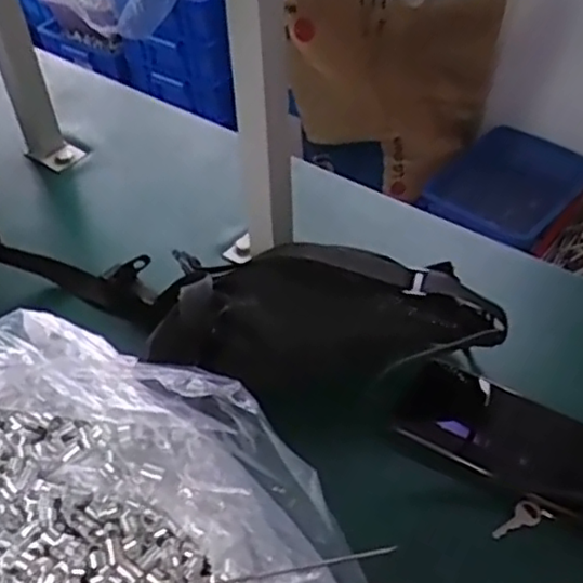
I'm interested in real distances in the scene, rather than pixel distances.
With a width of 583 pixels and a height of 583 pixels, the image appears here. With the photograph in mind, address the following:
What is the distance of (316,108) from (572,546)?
125.6cm

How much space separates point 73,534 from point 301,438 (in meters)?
0.164

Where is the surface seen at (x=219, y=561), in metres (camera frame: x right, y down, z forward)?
(-0.046, 0.172, 0.452)

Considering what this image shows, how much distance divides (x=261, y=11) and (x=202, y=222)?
0.283 metres

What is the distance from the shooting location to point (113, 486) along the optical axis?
480mm

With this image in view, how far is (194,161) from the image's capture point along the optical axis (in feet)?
2.480

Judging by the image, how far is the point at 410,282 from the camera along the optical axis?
20.65 inches

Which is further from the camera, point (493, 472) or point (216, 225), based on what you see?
point (216, 225)

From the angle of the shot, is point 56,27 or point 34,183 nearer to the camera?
point 34,183

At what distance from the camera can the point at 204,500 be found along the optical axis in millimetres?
464

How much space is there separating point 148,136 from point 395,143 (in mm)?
839

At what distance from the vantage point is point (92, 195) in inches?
30.86

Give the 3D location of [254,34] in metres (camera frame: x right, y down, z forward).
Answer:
(-0.024, -0.170, 0.475)

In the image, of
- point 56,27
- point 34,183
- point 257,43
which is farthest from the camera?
point 56,27

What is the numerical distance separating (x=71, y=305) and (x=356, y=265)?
270mm

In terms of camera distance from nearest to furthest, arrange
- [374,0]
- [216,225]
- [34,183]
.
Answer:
[216,225], [34,183], [374,0]

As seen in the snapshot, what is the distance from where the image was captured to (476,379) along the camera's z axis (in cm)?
54.9

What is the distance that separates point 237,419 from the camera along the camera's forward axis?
47.2cm

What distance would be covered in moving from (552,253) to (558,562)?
3.678ft

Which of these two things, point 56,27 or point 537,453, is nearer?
point 537,453

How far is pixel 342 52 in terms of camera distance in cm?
141.9

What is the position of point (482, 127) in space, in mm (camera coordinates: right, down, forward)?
(435, -373, 1619)

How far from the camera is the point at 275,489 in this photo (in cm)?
49.3
